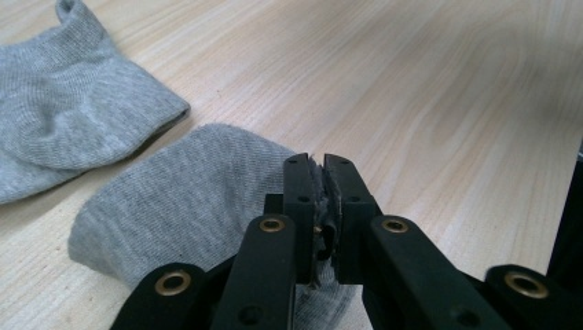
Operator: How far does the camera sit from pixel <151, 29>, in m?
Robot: 0.162m.
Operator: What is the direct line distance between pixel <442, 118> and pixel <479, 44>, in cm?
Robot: 7.7cm.
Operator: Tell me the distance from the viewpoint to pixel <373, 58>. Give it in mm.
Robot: 173mm.
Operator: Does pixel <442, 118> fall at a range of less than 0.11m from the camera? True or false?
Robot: False.
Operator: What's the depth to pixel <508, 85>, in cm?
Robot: 17.7cm.
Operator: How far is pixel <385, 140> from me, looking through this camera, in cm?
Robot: 14.6cm.
